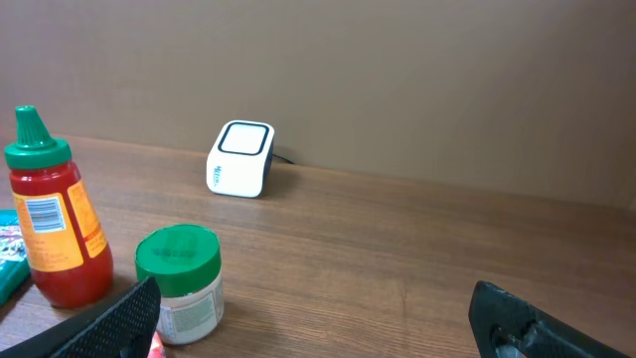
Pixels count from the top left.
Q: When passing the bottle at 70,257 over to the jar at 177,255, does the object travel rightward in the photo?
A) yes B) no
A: A)
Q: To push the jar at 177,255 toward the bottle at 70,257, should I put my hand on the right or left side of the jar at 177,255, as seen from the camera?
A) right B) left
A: A)
